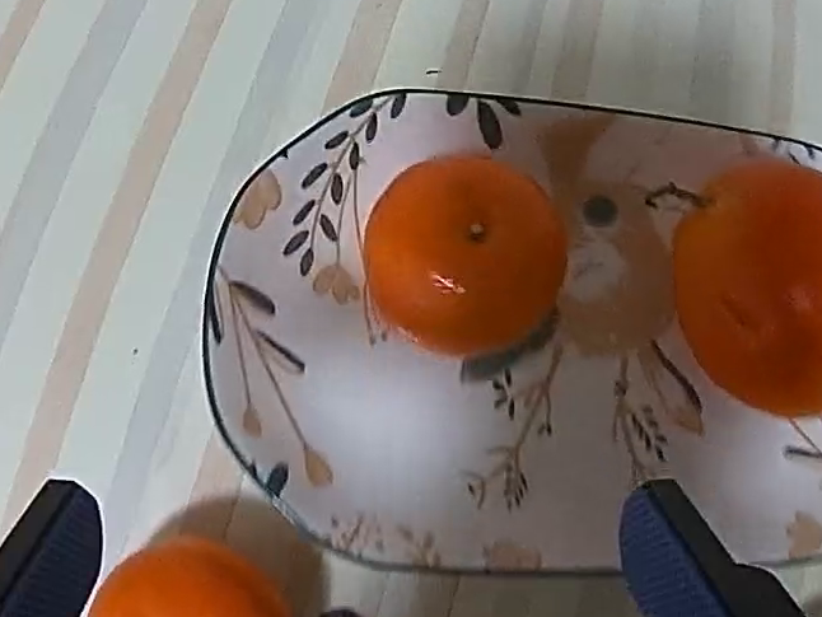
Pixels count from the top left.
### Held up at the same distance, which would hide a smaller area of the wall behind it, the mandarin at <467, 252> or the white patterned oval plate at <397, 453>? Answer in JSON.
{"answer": "the mandarin"}

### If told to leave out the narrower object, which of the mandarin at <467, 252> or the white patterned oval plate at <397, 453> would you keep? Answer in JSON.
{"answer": "the white patterned oval plate"}

